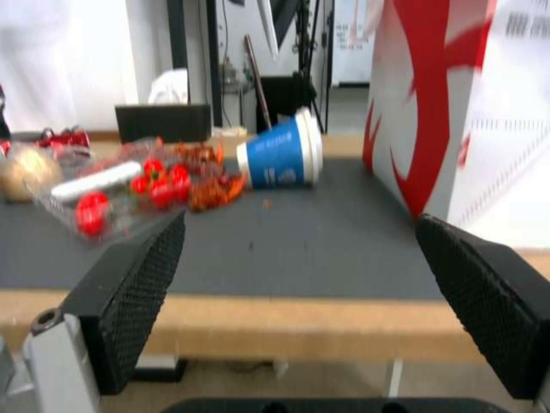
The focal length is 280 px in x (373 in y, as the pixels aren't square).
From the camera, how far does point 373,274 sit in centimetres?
25.8

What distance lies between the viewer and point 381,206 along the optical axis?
0.38 metres

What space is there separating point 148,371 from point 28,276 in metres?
1.01

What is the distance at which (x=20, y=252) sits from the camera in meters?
0.30

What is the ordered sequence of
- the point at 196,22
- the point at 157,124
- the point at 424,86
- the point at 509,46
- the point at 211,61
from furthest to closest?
the point at 211,61
the point at 196,22
the point at 157,124
the point at 424,86
the point at 509,46

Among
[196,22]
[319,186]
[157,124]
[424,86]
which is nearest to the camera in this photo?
[424,86]

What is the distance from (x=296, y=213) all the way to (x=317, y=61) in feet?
7.55

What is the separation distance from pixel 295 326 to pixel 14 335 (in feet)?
0.73

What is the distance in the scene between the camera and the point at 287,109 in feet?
8.90

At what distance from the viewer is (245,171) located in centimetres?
42.5

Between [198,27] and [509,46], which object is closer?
[509,46]

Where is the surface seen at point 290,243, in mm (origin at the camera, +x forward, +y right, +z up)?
(308, 14, -29)

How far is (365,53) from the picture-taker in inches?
93.54

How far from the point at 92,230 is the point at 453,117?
1.257ft

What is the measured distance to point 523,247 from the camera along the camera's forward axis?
0.28m

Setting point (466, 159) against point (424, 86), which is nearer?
point (466, 159)

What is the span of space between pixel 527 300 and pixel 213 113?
1.53 m

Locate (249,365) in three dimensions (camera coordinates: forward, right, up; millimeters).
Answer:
(1176, -117, -497)

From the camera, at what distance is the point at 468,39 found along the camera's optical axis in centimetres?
24.2

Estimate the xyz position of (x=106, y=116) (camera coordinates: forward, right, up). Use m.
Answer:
(0.803, -0.495, 0.198)

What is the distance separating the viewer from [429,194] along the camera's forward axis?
0.30 metres

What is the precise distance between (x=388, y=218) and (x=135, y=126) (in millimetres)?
662

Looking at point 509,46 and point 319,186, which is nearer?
point 509,46
